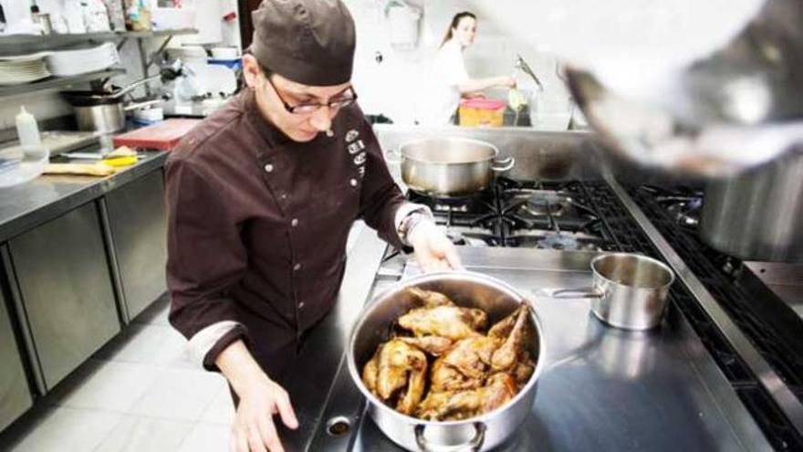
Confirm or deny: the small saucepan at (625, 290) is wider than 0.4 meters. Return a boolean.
False
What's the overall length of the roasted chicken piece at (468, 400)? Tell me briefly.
I make the roasted chicken piece at (468, 400) about 0.17 meters.
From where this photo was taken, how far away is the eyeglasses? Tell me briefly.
Close to 1.22 meters.
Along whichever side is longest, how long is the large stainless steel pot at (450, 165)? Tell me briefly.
Roughly 0.34 meters.
